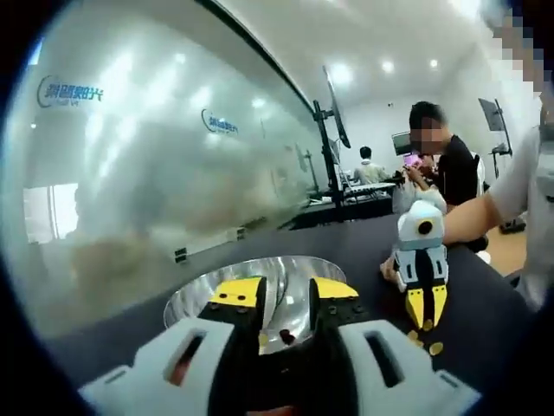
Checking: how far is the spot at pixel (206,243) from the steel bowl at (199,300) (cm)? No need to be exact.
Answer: roughly 48 centimetres
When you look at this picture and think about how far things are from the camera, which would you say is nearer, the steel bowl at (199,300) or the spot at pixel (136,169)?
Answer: The steel bowl at (199,300) is closer to the camera.
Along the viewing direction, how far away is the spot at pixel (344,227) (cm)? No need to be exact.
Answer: It's 71 centimetres away.
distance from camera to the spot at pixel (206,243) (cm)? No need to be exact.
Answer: It's about 64 centimetres away.
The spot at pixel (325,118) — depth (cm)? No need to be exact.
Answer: That's 102 centimetres.
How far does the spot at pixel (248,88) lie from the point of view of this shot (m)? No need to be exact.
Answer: The spot at pixel (248,88) sits about 1.04 metres away.
